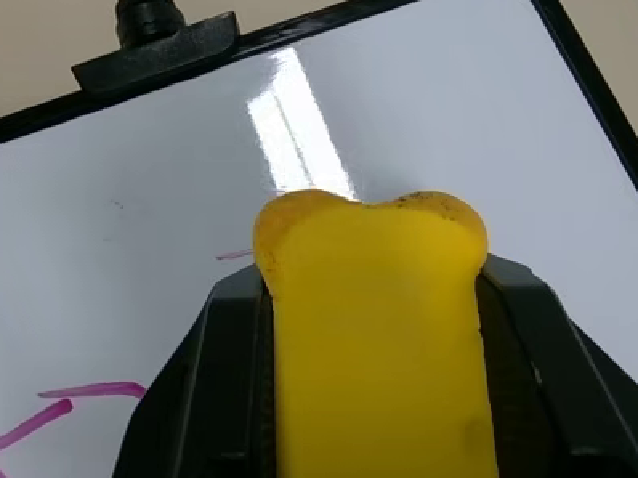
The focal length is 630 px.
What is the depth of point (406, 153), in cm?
11.2
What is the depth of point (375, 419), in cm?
7.4
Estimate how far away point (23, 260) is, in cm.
11.0
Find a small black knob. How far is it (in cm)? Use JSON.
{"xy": [148, 16], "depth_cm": 11.8}
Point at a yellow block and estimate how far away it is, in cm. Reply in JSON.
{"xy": [383, 421], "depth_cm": 7.4}
